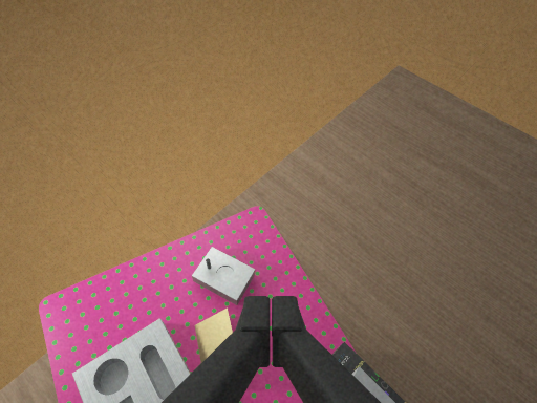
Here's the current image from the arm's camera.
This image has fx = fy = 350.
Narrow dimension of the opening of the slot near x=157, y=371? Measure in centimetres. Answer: 2 centimeters
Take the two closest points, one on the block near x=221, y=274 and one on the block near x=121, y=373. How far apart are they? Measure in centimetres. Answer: 7 centimeters
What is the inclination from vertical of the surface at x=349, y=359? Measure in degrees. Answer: 90 deg
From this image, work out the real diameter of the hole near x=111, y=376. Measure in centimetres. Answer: 4 centimeters
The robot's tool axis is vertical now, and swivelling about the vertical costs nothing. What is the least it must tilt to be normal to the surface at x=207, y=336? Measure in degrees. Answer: 40 deg
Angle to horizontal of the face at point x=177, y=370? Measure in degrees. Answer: 0 deg
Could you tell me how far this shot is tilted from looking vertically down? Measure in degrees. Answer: 34 deg
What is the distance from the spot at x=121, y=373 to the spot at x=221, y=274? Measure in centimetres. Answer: 18 centimeters
